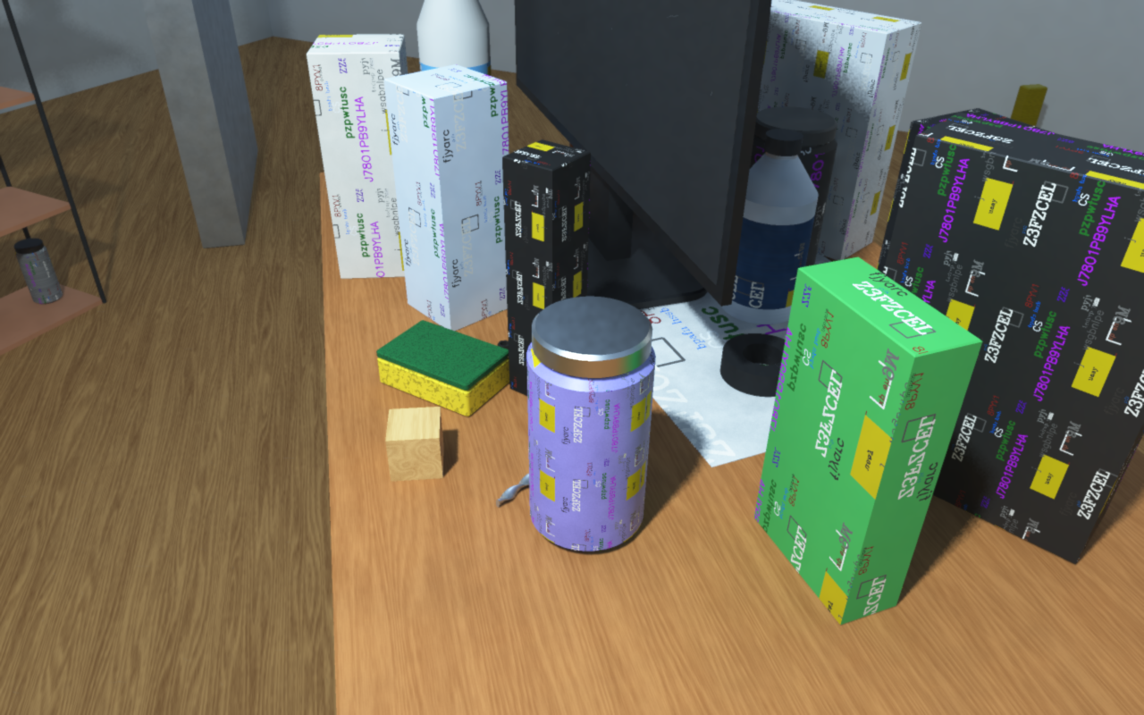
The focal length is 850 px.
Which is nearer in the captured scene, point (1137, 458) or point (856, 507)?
point (856, 507)

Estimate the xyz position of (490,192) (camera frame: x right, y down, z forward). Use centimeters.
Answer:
(-6.7, -13.5, 69.8)

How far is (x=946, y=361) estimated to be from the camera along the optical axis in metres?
0.389

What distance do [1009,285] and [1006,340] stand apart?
0.034 m

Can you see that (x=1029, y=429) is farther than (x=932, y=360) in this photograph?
Yes

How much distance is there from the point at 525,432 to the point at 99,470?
1.281 meters

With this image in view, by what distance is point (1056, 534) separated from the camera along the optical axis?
1.698 ft

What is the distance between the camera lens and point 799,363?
0.466m

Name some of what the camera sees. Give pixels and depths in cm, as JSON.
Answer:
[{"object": "cube", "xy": [415, 443], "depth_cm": 55.9}, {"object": "box", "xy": [859, 432], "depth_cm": 42.8}]

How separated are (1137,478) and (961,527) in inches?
5.86

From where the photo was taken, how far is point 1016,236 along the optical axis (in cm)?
46.5

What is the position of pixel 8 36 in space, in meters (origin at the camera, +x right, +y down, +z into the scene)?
(-2.157, -1.230, 3.262)

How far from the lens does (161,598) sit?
4.355 ft

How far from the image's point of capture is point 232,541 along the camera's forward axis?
1.431 metres

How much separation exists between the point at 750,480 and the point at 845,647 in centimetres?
13.9

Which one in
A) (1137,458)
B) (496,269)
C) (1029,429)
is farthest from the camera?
(496,269)

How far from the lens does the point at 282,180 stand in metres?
2.776

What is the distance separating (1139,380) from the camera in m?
0.451
